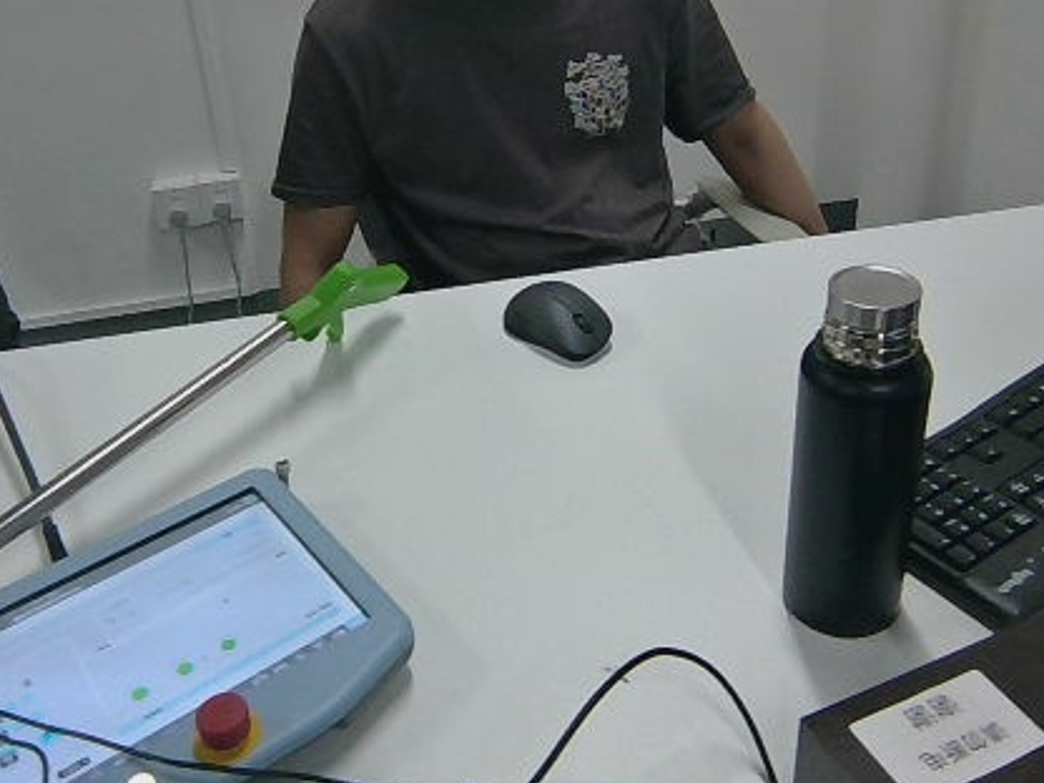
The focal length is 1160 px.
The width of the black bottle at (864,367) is 0.067 m.
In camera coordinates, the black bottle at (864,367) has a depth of 0.620 m.
